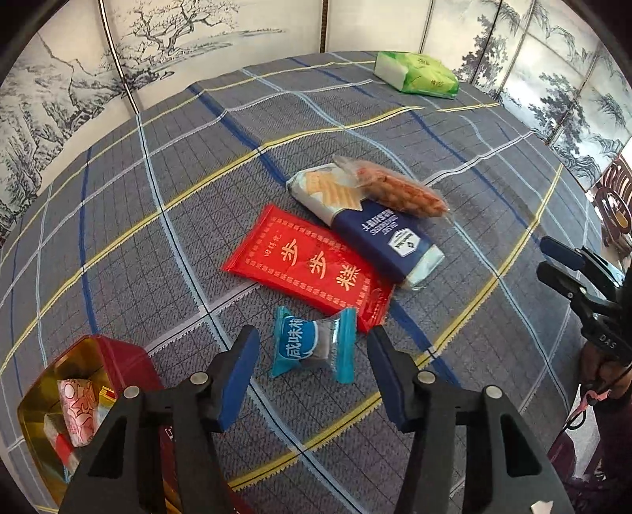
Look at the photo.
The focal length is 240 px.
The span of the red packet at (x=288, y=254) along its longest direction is 4.2 inches.
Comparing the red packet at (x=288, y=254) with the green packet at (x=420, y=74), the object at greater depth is the green packet.
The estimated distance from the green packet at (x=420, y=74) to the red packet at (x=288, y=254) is 14.5 inches.
